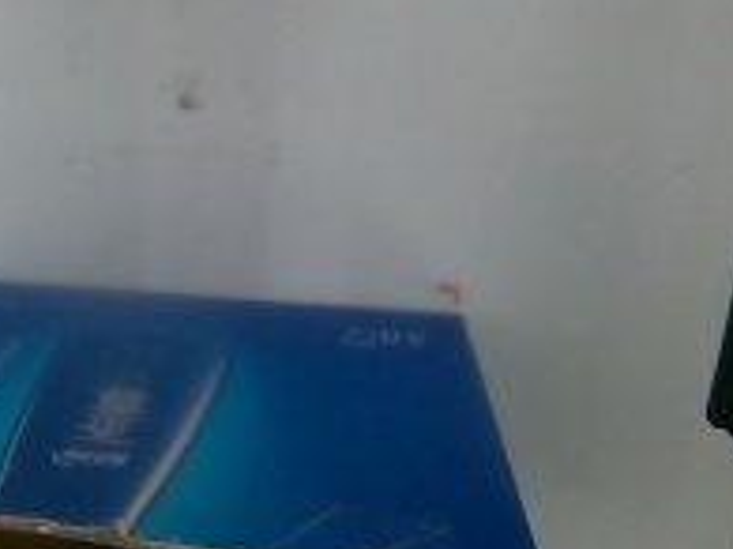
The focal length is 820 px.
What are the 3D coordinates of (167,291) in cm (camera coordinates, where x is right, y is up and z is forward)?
(-8.9, -0.8, 35.4)

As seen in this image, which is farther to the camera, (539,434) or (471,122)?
(539,434)

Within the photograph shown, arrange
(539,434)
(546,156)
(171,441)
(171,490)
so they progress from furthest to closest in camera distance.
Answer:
1. (539,434)
2. (546,156)
3. (171,441)
4. (171,490)

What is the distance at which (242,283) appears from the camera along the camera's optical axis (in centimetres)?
35.3

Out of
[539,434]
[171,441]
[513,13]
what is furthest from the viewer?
[539,434]

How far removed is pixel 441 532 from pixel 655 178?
0.18 metres

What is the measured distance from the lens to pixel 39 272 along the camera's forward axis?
34.8 cm

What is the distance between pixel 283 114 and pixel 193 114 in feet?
0.12

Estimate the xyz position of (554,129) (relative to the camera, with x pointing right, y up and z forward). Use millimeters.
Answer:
(72, 57, 333)

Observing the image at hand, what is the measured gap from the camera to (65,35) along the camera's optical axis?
0.31 meters

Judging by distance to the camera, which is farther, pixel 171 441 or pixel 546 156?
pixel 546 156

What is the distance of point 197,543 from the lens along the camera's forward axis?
206 mm

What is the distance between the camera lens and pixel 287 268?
351 mm

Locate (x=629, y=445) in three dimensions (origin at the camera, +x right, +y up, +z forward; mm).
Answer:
(113, -75, 388)

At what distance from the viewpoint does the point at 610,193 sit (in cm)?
34.4

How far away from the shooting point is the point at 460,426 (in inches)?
10.83

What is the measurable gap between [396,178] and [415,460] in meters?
0.13

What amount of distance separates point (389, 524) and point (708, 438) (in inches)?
8.55

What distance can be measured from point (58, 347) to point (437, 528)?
0.15 metres

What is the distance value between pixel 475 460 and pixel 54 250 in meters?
0.20

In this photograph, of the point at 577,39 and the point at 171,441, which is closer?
the point at 171,441

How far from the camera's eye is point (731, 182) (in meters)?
0.34

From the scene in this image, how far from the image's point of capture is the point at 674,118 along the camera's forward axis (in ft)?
1.09
